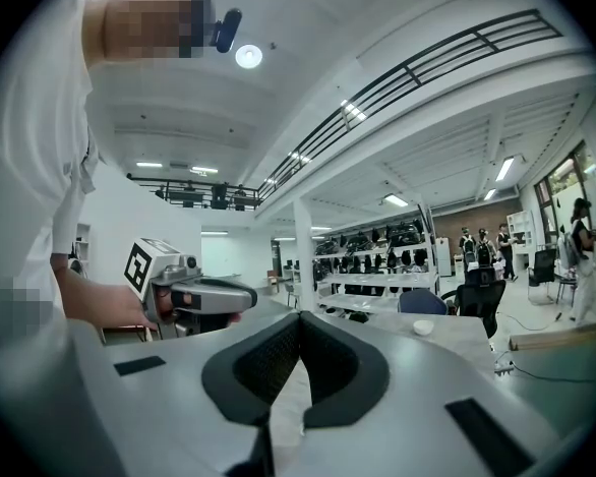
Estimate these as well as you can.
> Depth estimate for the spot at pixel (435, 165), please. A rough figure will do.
216 cm
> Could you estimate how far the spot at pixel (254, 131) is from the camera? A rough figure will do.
458 cm
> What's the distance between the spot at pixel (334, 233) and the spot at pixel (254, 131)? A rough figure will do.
457 cm
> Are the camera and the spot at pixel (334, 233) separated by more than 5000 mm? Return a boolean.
false
